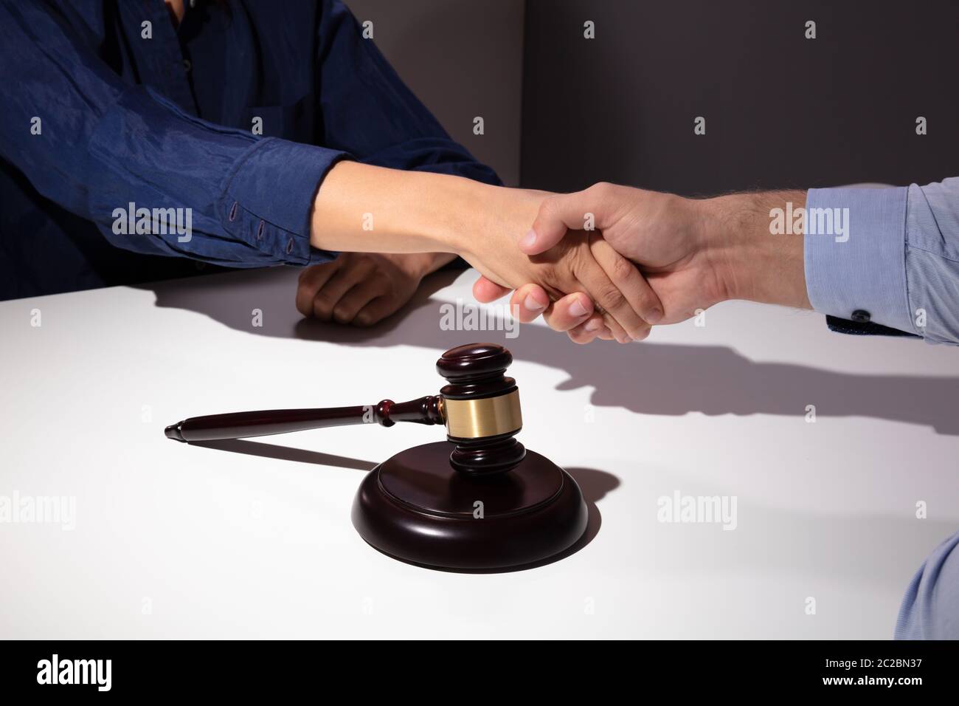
**Camera-to-wooden sound block range? Report lengths in cm. Format: JSON**
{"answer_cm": 62.2}

**I want to know how far the wooden sound block at (467, 511) is from the shirt cuff at (859, 255). Report lengths in cm. Format: JSON**
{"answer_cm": 28.0}

**How far away does the gavel handle sit from the point where this was shot? Report lengths in cm. Format: JSON**
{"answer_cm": 70.0}

**Am I right that the shirt cuff at (859, 255) is closer to the camera than the spot at (491, 277), or not? Format: JSON**
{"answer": true}

**Which lies at a shorter distance from the camera: the spot at (176, 225) or the spot at (389, 506)? Format: JSON**
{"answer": "spot at (389, 506)"}

